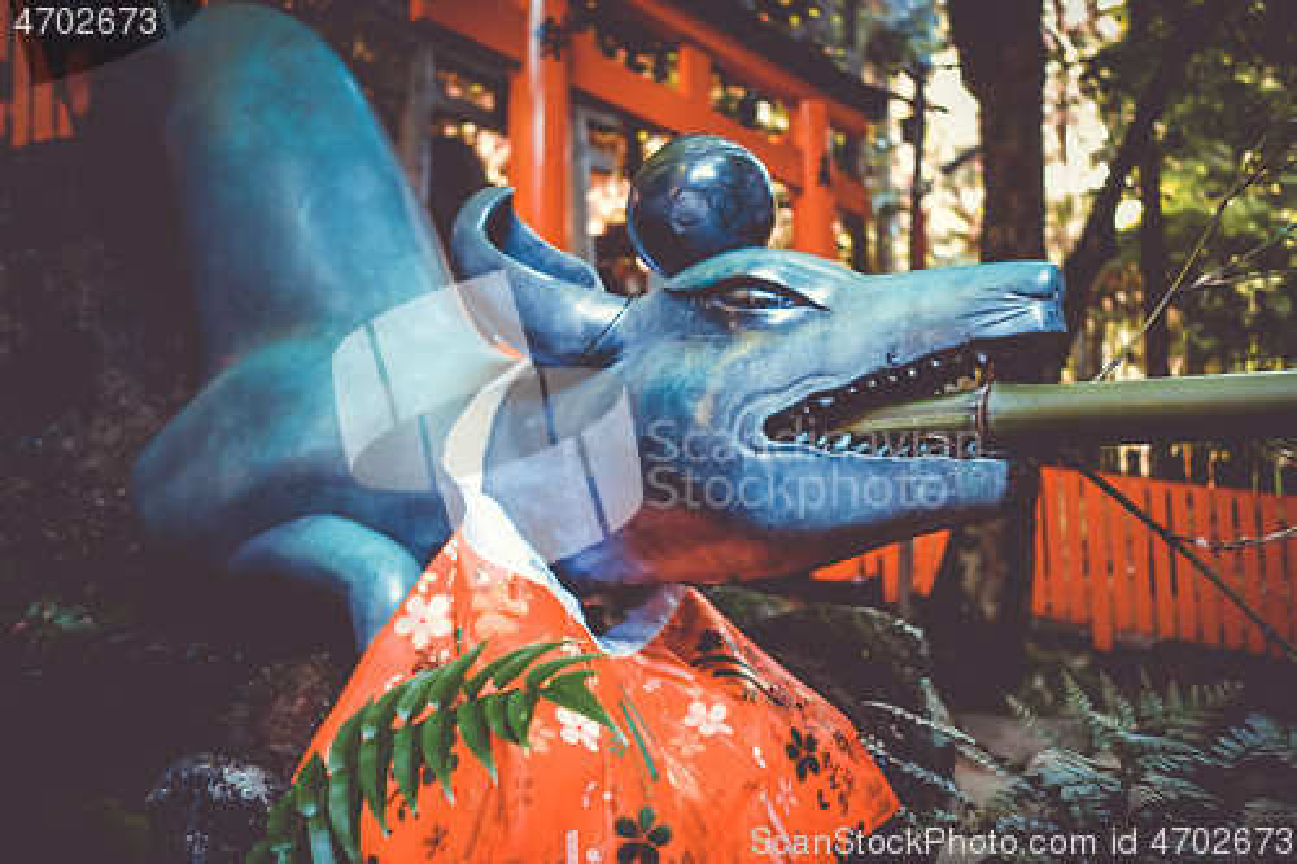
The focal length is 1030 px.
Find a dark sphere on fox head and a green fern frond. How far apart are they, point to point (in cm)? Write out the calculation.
Dark sphere on fox head: pixel (699, 203), depth ≈ 67.0 cm
Green fern frond: pixel (418, 745), depth ≈ 52.6 cm
Difference across the image ≈ 34.4 cm
Depth difference = 67.0 − 52.6 = 14.4 cm
Straight-line distance = √(difference across the image² + depth difference²) = √(34.4² + 14.4²) = 37.3 cm
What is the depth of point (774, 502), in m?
0.618
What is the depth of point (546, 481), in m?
0.699
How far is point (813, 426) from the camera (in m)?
0.633
